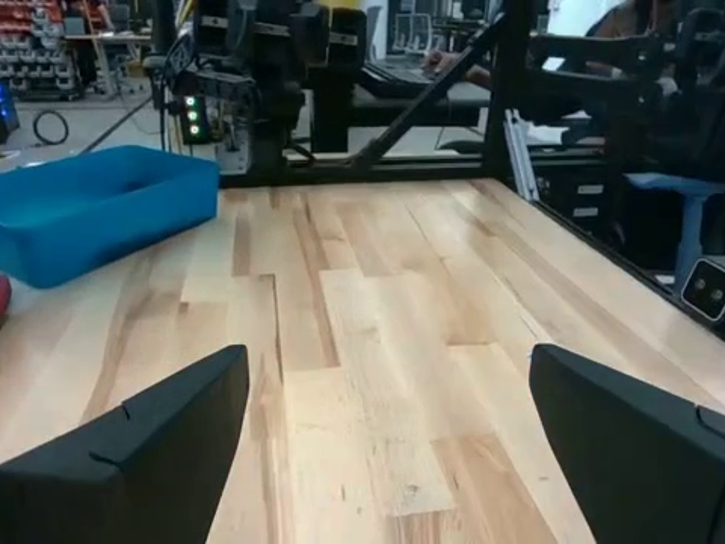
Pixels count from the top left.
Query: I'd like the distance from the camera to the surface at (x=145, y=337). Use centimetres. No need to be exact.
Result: 39 centimetres
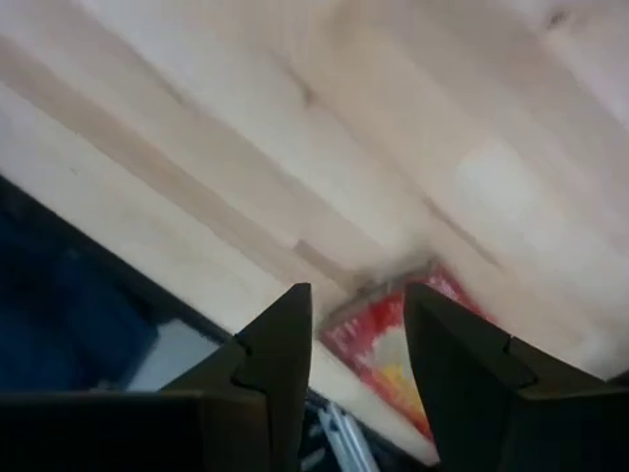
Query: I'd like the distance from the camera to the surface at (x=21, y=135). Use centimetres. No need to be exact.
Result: 29 centimetres
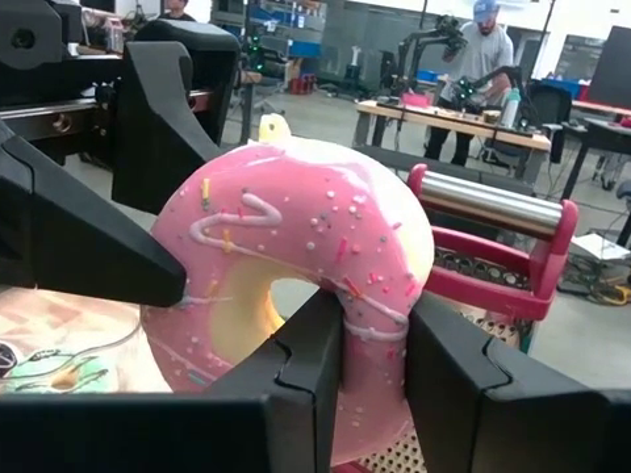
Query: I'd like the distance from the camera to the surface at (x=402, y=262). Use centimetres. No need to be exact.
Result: 9 centimetres
